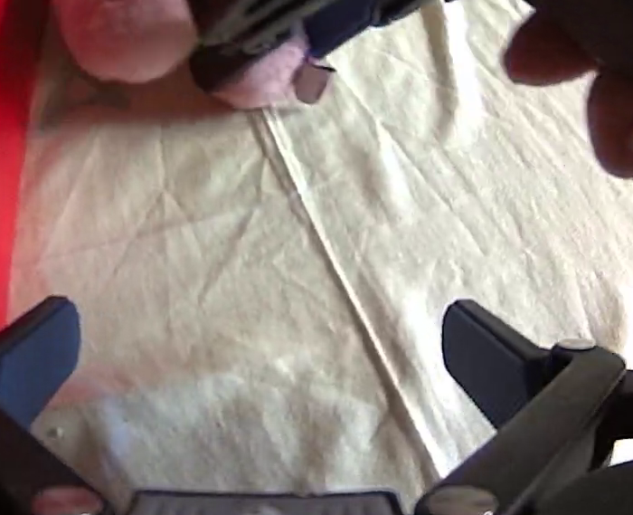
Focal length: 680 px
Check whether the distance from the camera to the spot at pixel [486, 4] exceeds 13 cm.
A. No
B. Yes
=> B
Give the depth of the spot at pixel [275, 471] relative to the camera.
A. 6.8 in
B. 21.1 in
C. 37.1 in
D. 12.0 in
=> A
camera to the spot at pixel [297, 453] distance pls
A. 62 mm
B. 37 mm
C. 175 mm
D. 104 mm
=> C
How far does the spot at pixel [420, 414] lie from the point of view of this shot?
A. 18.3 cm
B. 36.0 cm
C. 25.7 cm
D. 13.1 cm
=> A
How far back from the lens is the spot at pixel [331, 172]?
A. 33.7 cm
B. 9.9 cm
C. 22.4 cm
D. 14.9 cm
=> C
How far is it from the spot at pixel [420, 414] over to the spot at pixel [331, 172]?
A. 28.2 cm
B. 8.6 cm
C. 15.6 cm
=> B
